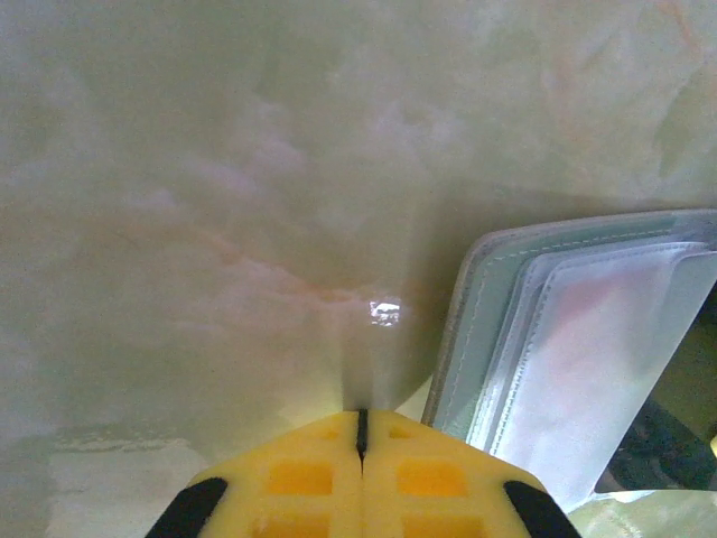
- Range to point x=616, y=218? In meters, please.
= 0.093
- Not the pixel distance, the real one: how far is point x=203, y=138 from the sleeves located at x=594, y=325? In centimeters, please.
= 8.6
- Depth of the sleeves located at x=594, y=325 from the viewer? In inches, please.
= 3.7
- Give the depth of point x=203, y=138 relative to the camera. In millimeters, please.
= 57
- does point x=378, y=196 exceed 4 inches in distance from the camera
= no
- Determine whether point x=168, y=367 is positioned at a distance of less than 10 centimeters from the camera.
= yes
